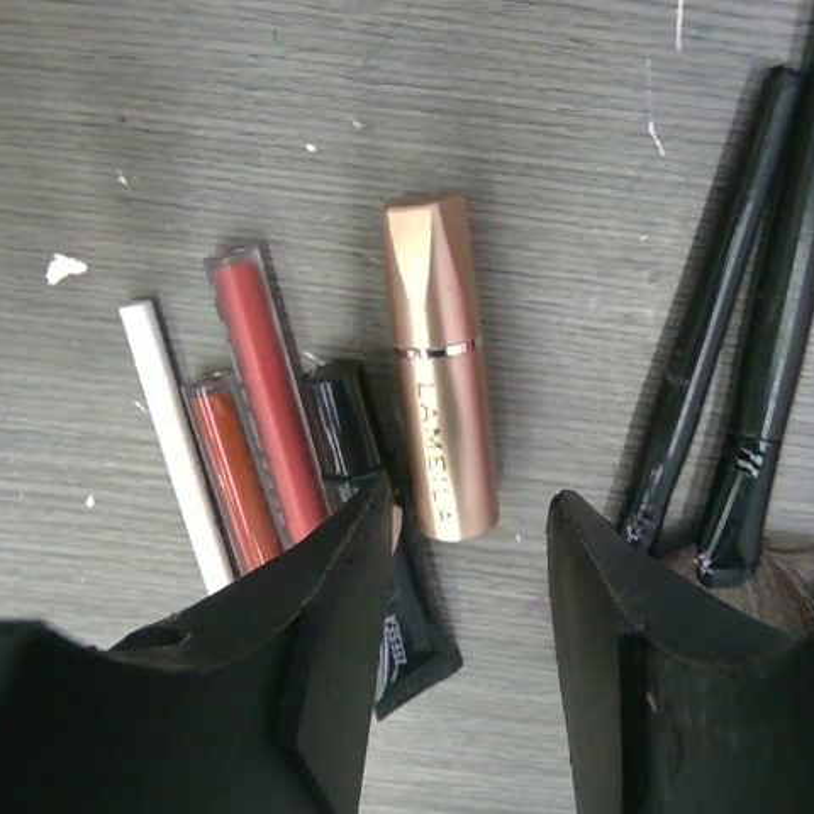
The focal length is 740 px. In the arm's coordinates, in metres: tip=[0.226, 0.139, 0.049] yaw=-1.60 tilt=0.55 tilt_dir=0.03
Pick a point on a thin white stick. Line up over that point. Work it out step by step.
Thin white stick: pixel (141, 314)
Where the gripper would land: (469, 461)
Offset right in the image ≈ -0.079 m
Offset up in the image ≈ 0.033 m
Image right, in the arm's axes = (cos(yaw), sin(yaw)) = (cos(-1.60), sin(-1.60)) = (-0.029, -1.000)
Image up, in the arm's axes = (-sin(yaw), cos(yaw)) = (1.000, -0.029)
Move = offset right × image right + offset up × image up = -0.079 × (-0.029, -1.000) + 0.033 × (1.000, -0.029) = (0.035, 0.078) m
Goal = tip + move = (0.226, 0.139) + (0.035, 0.078) = (0.261, 0.217) m
Length of the move = √(0.035² + 0.078²) = 0.085 m
Lined up before the move (within 0.02 m)? 0.085 ≥ 0.02, so no
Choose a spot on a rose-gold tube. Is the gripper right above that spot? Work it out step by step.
Rose-gold tube: pixel (426, 224)
Where the gripper would land: (469, 461)
Offset right in the image ≈ -0.010 m
Offset up in the image ≈ 0.054 m
Image right, in the arm's axes = (cos(yaw), sin(yaw)) = (cos(-1.60), sin(-1.60)) = (-0.029, -1.000)
Image up, in the arm's axes = (-sin(yaw), cos(yaw)) = (1.000, -0.029)
Move = offset right × image right + offset up × image up = -0.010 × (-0.029, -1.000) + 0.054 × (1.000, -0.029) = (0.054, 0.008) m
Goal = tip + move = (0.226, 0.139) + (0.054, 0.008) = (0.280, 0.147) m
Length of the move = √(0.054² + 0.008²) = 0.055 m
Lined up (within 0.02 m)? 0.055 ≥ 0.02, so no
